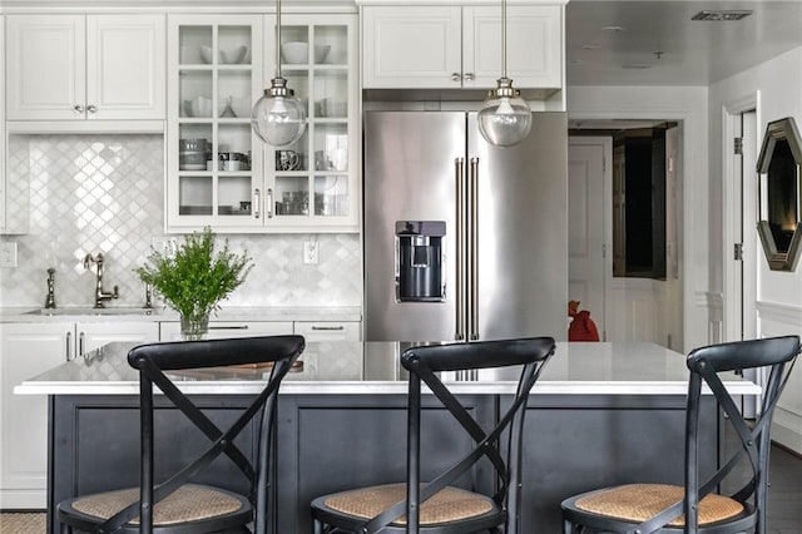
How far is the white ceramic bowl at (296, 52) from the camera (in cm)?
491.0
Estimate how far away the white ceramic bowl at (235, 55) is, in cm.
490.6
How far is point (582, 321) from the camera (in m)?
6.52
